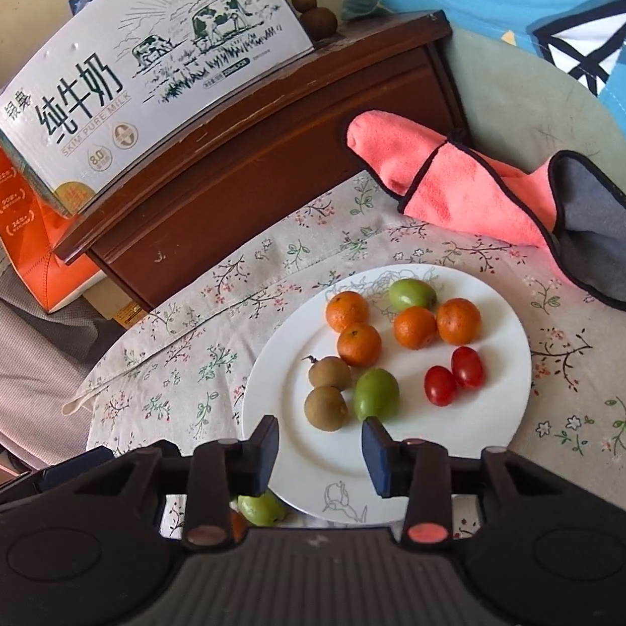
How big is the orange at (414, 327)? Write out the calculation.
True span ≈ 3.0 cm
Opposite edges: (399, 343), (430, 312)
Span in the image = sqrt((430 - 399)^2 + (343 - 312)^2) = 44 px
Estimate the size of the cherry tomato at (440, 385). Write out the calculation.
True span ≈ 2.4 cm
Opposite edges: (440, 365), (440, 406)
Span in the image = 406 - 365 = 41 px
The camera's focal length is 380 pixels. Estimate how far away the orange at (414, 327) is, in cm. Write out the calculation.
Depth = focal length * true span / span in the image = 380 * 3.0 / 44 = 25.9 cm
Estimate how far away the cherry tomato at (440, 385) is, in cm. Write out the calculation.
Depth = focal length * true span / span in the image = 380 * 2.4 / 41 = 22.2 cm
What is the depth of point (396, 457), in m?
0.10
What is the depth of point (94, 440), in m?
0.39
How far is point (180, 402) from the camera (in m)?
0.34
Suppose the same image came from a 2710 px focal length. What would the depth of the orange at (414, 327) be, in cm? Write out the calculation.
Depth = focal length * true span / span in the image = 2710 * 3.0 / 44 = 184.8 cm
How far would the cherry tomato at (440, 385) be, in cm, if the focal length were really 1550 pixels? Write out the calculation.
Depth = focal length * true span / span in the image = 1550 * 2.4 / 41 = 90.7 cm
